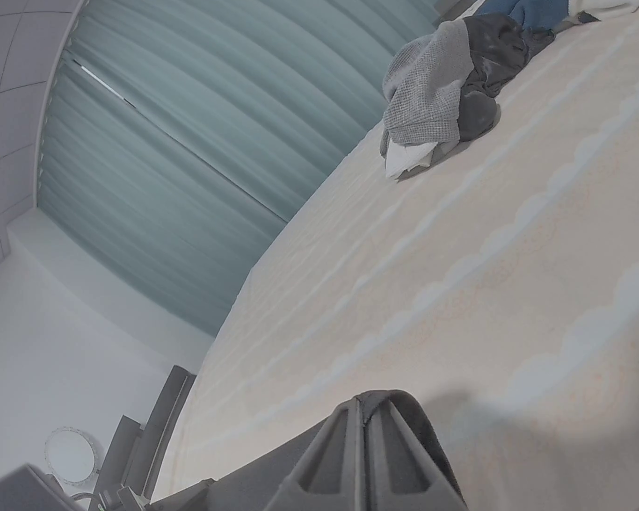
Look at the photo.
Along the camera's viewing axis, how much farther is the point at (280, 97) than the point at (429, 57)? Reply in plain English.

by 1.07 m

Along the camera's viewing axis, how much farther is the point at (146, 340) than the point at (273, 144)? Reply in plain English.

by 0.56 m

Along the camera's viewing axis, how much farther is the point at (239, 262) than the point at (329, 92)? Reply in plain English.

by 0.66 m

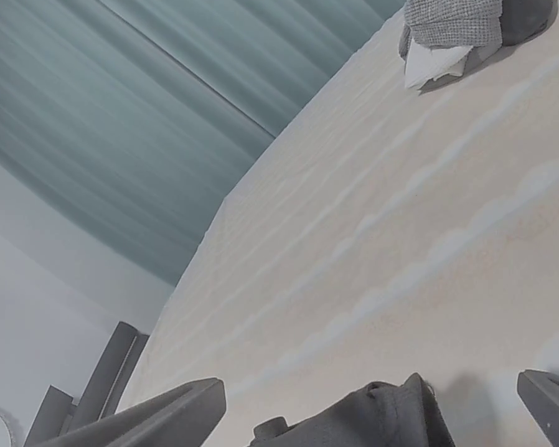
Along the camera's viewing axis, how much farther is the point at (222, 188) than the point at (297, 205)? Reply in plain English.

by 1.51 m

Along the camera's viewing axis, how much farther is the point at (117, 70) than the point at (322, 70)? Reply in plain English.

by 0.21 m

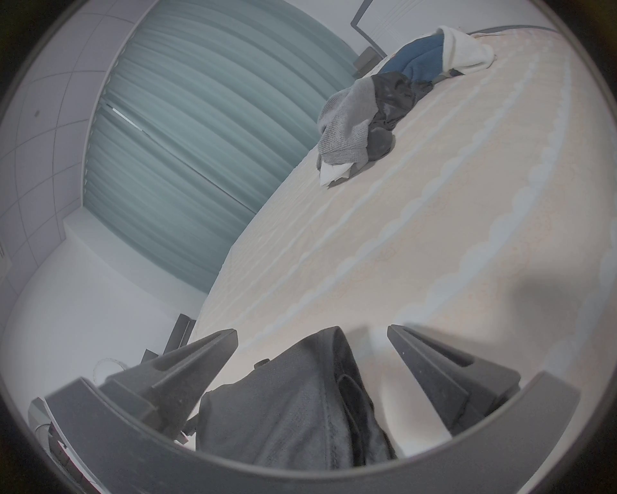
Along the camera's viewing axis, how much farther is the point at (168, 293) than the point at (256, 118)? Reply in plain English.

by 0.72 m

